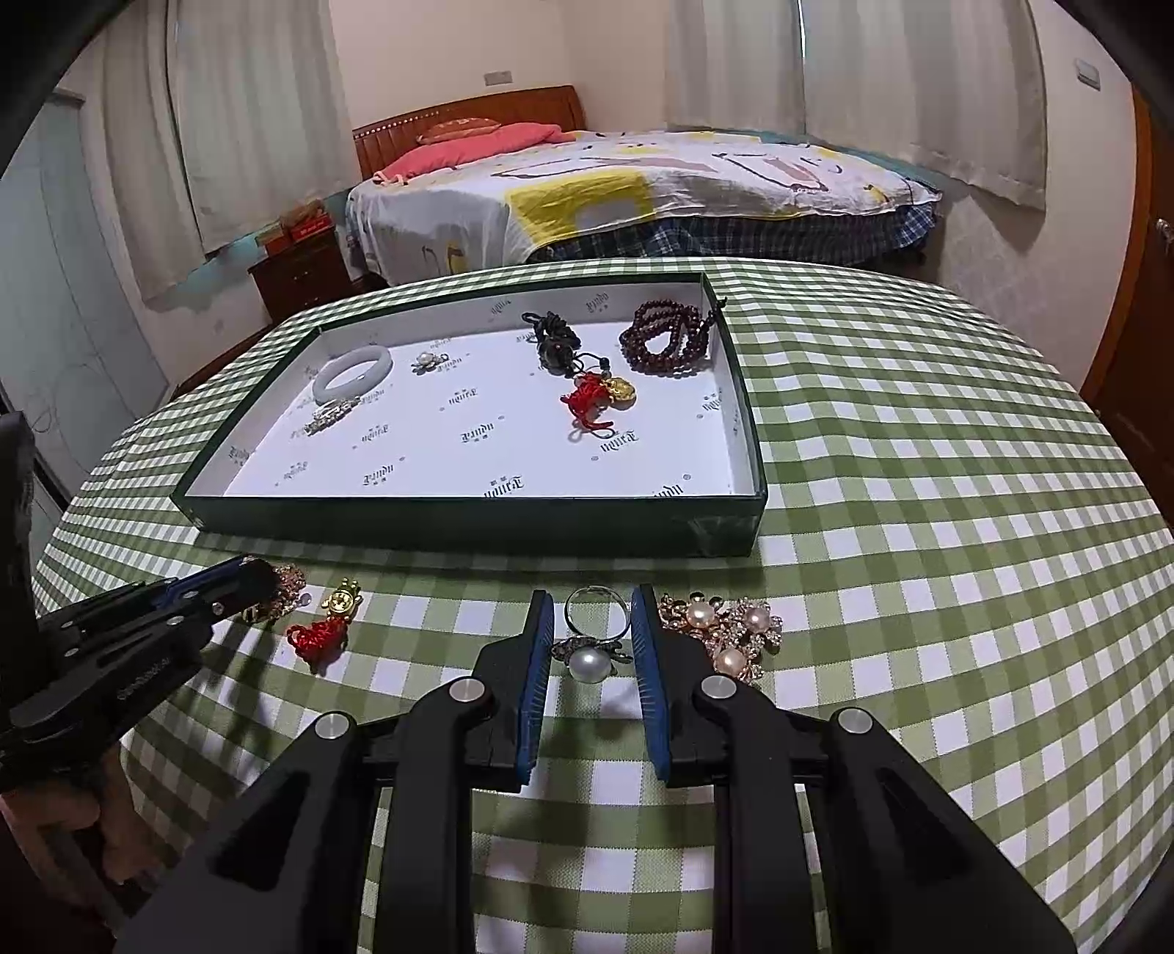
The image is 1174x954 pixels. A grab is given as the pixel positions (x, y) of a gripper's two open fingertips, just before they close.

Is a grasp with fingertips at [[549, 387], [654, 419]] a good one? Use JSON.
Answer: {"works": true}

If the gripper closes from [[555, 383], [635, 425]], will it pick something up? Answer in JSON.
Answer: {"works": true}

